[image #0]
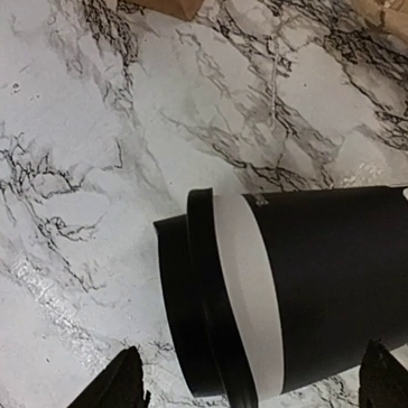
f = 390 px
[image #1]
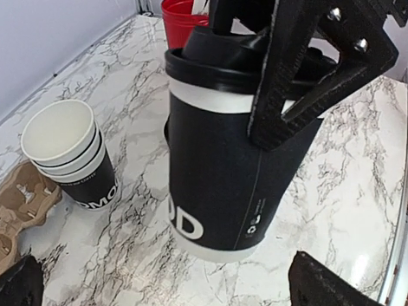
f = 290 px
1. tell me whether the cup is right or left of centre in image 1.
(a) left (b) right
a
